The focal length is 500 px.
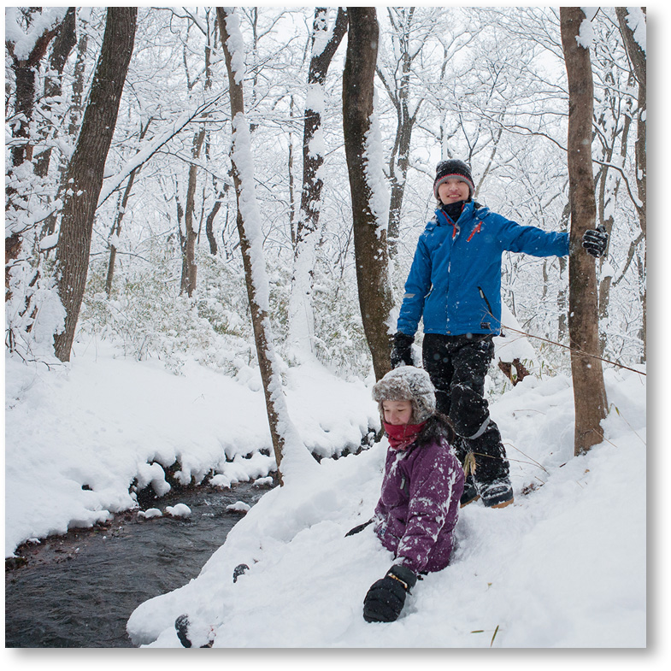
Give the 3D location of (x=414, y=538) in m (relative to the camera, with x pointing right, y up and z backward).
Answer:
(0.30, -0.78, -1.92)

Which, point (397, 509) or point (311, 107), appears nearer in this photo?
point (397, 509)

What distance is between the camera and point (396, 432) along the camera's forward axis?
2150 mm

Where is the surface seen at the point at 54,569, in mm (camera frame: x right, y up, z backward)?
(-1803, -1502, -3207)

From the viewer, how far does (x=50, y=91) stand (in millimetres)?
6707

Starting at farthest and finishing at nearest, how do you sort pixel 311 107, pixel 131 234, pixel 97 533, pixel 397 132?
1. pixel 131 234
2. pixel 397 132
3. pixel 311 107
4. pixel 97 533

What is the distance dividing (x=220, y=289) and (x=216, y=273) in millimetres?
423

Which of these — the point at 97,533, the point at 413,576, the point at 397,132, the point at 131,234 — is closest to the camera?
the point at 413,576

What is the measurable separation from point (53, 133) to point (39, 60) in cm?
80

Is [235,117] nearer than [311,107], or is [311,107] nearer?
[235,117]

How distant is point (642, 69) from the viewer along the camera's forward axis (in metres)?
3.79

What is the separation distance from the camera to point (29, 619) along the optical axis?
8.75 ft

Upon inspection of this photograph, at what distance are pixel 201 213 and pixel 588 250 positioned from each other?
615 inches

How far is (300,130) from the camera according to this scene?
9344 mm

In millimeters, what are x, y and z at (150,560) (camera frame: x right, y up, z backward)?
(-1290, -1564, -3479)

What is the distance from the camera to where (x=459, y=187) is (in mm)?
2641

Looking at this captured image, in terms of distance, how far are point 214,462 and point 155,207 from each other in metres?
18.1

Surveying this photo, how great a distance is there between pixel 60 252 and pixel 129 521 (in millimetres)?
3127

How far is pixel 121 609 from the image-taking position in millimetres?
2865

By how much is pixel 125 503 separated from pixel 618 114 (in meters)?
10.8

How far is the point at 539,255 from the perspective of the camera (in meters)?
2.53

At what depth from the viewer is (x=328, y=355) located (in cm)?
877

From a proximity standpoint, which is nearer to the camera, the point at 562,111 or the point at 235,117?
the point at 235,117
